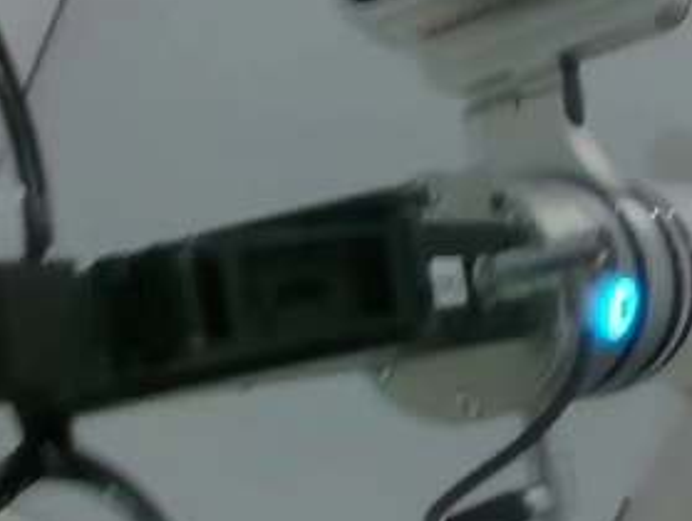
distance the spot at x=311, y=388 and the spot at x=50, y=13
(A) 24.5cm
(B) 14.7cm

A

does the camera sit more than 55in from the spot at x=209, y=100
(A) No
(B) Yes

A

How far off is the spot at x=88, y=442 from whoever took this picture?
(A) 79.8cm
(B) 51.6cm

A

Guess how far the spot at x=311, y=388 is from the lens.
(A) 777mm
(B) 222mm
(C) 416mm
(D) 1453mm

A

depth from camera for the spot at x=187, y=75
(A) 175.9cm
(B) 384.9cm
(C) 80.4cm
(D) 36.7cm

C

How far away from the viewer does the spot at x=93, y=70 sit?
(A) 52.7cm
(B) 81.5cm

B

